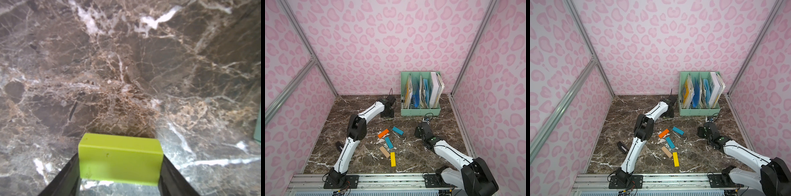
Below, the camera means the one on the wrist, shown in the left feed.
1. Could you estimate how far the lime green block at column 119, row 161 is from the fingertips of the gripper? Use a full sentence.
The lime green block at column 119, row 161 lies roughly 1.6 cm from the fingertips.
